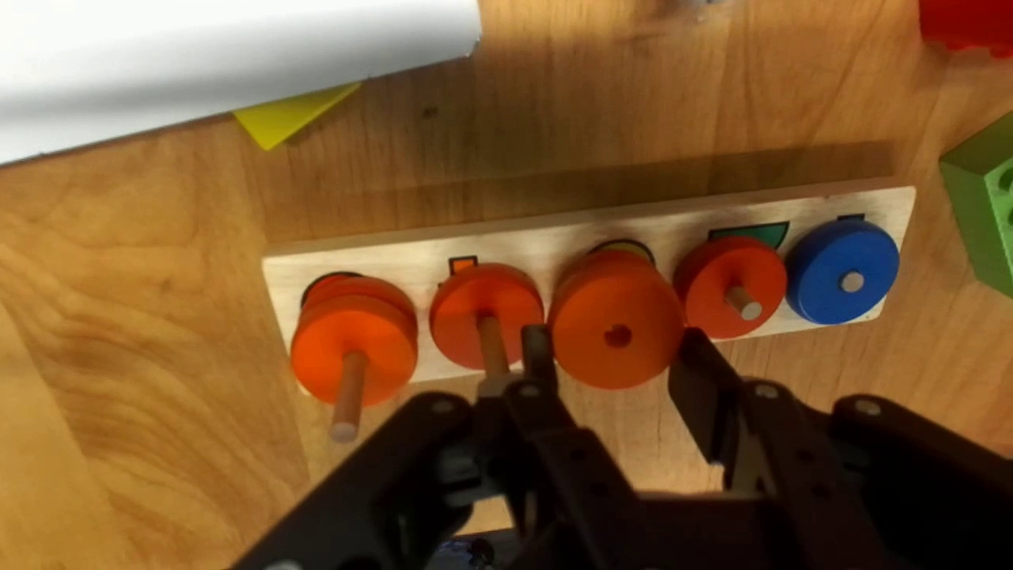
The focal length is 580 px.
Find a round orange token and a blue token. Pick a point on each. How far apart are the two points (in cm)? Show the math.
Round orange token: at (617, 327), depth ≈ 16.5 cm
Blue token: at (842, 262), depth ≈ 18.5 cm
Difference in the image plane ≈ 7.8 cm
Depth difference = 18.5 - 16.5 = 2.0 cm
Total distance = sqrt(difference in the image plane^2 + depth difference^2) = sqrt(7.8^2 + 2.0^2) = 8.1 cm
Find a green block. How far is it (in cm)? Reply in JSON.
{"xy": [976, 165], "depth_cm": 18.9}
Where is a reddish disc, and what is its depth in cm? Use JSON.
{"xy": [491, 290], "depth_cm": 17.7}
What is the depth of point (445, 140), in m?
0.175
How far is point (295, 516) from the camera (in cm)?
8.8
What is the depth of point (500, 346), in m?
0.171
